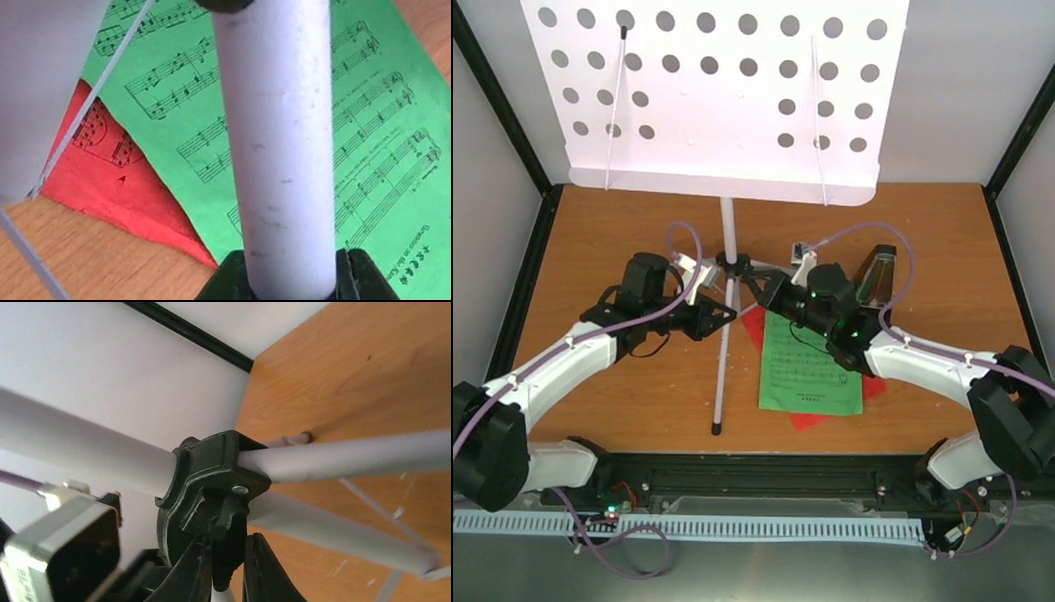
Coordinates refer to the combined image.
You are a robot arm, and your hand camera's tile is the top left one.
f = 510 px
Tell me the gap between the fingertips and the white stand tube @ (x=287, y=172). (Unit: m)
approximately 0.045 m
